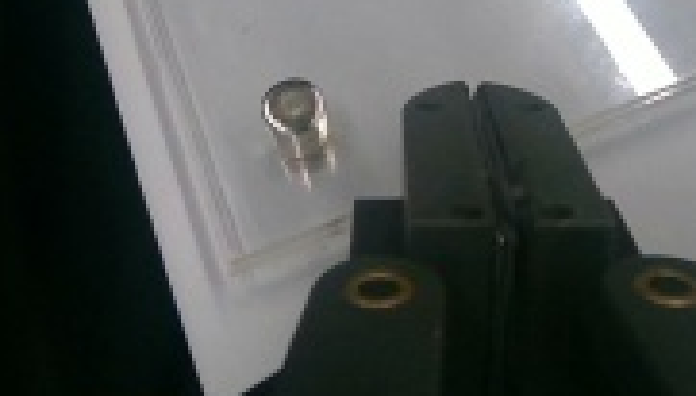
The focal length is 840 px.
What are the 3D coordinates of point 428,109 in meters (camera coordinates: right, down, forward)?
(0.010, -0.011, 0.101)

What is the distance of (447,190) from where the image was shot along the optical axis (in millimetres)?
83

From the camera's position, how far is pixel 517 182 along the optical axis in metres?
0.084

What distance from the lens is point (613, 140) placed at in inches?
6.48

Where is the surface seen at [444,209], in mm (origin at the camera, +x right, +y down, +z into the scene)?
(9, 1, 80)

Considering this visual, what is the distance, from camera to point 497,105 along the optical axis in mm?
99

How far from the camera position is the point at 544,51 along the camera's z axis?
6.80 inches

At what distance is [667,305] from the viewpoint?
2.68 inches

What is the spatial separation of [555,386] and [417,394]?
0.026 meters

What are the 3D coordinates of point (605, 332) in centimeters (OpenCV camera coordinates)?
(2.1, 1.1, 6.9)

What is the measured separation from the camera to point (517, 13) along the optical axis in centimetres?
17.6

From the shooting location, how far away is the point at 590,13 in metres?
0.175

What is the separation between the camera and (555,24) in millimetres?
175
